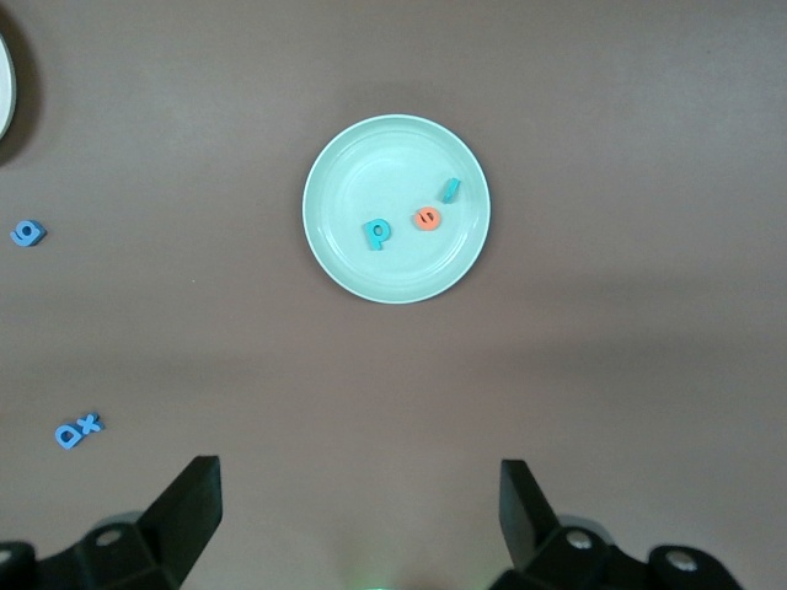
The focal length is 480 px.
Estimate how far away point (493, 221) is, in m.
0.53
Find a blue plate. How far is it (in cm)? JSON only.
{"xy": [389, 166], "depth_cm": 51.3}
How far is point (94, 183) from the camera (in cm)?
53.2
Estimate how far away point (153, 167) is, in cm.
52.6
